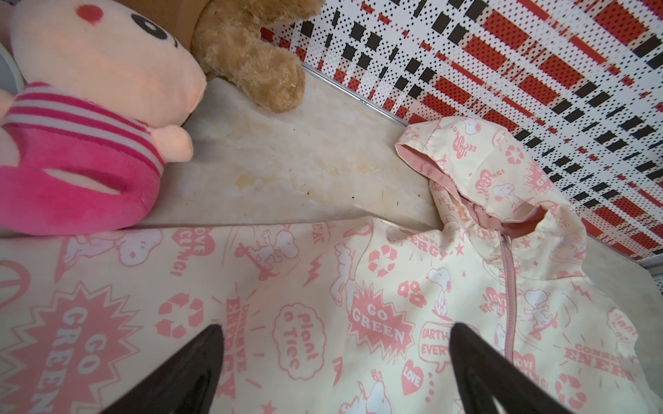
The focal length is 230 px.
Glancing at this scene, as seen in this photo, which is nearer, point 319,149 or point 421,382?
point 421,382

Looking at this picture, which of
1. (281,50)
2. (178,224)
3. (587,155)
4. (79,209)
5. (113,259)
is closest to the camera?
(79,209)

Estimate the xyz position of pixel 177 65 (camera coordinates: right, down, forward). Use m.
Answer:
(-0.130, -0.107, 0.191)

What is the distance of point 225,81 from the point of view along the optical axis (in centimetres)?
30.6

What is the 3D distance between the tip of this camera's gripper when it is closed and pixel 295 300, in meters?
0.090

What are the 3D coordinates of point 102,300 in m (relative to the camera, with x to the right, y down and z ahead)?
(-0.154, 0.059, 0.154)

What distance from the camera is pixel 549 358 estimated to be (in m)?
0.250

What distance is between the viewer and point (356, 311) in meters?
0.197

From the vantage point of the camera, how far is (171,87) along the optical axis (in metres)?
0.187

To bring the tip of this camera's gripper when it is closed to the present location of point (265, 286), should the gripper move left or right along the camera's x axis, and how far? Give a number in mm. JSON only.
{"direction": "left", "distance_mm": 60}

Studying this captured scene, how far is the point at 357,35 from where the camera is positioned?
393 mm

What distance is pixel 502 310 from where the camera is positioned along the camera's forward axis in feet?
0.928

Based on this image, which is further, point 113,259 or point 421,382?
point 421,382

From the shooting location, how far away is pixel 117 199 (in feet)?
0.495

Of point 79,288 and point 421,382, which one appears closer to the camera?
point 79,288

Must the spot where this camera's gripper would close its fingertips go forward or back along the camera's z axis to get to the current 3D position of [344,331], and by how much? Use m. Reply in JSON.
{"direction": "forward", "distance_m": 0.086}

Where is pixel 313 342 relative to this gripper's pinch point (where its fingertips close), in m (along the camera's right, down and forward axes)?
(-0.016, 0.042, 0.072)

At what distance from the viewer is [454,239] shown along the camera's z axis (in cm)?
27.6

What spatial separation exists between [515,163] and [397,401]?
36.2 centimetres

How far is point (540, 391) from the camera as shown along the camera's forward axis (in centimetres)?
6.3

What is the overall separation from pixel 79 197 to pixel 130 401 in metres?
0.137

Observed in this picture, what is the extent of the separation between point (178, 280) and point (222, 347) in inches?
4.46

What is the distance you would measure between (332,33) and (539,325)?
494 millimetres

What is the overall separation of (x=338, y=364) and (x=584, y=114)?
1.820 feet

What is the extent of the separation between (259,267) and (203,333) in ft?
0.428

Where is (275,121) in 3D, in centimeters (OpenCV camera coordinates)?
(-7.9, -10.4, 30.8)

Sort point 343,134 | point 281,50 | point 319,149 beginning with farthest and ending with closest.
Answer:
point 343,134, point 319,149, point 281,50
